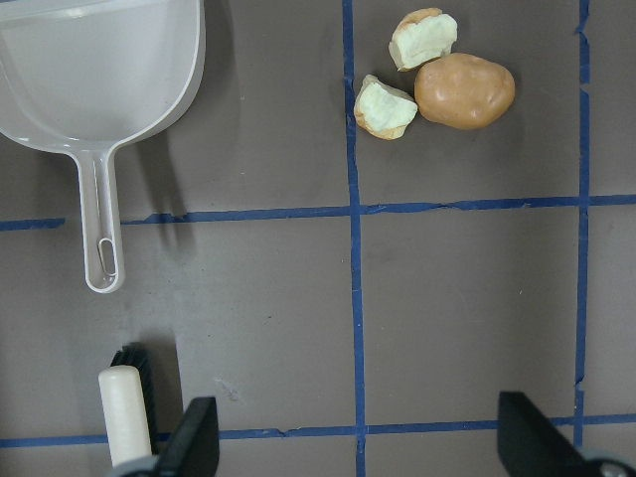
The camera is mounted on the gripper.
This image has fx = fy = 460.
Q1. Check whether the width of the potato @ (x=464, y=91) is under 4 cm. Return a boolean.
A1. false

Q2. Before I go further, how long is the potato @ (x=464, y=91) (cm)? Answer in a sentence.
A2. The length of the potato @ (x=464, y=91) is about 9.2 cm.

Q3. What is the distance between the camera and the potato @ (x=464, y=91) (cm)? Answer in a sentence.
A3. Measured from the camera, the potato @ (x=464, y=91) is 42.8 cm away.

